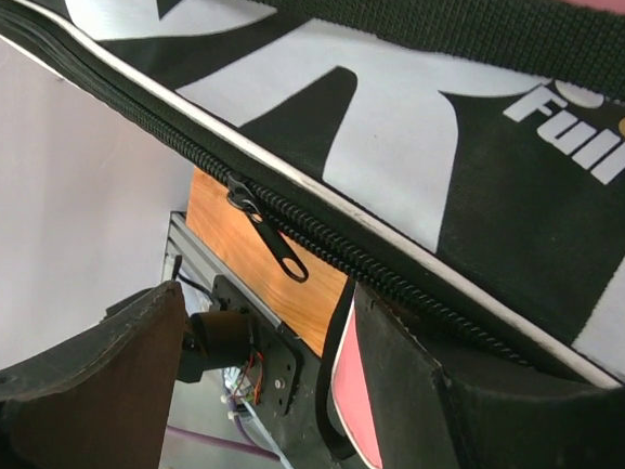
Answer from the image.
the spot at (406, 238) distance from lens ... 11.1 centimeters
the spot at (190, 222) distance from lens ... 69.2 centimeters
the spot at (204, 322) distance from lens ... 47.6 centimeters
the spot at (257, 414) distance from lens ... 50.7 centimeters
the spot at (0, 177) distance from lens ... 59.6 centimeters
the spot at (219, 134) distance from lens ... 13.1 centimeters
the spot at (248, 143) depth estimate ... 12.8 centimeters
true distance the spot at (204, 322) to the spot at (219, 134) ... 37.6 centimeters
